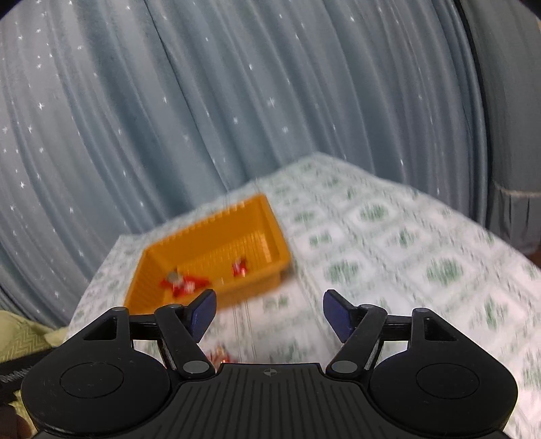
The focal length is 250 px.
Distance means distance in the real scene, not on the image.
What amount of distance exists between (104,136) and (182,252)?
0.562m

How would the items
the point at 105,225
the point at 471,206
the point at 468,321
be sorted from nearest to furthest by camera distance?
the point at 468,321, the point at 105,225, the point at 471,206

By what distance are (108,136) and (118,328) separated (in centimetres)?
86.4

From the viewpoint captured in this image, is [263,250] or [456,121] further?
[456,121]

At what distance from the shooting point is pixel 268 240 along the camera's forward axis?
0.447 m

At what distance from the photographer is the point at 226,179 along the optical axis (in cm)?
82.1

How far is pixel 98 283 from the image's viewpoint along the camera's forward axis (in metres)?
0.610

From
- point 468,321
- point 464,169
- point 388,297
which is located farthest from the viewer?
point 464,169

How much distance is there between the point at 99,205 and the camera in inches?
30.27

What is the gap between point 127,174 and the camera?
2.484 feet

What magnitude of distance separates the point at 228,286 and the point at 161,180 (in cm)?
67.5

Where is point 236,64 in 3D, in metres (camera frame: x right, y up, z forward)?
(-0.109, 0.548, 0.681)

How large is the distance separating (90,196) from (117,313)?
91.3 centimetres

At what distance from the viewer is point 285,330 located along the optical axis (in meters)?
0.288

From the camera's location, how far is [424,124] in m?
0.924

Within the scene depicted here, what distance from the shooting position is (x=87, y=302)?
1.754ft

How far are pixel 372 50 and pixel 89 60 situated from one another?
971mm

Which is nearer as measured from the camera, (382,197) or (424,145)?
(382,197)

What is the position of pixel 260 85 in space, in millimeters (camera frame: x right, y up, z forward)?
(-29, 471, 704)

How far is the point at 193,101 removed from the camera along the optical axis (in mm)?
682

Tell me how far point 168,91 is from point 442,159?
1.212 metres

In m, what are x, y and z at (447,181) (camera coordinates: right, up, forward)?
(0.907, 0.267, 1.045)

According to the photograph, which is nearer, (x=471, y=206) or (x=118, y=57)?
(x=118, y=57)
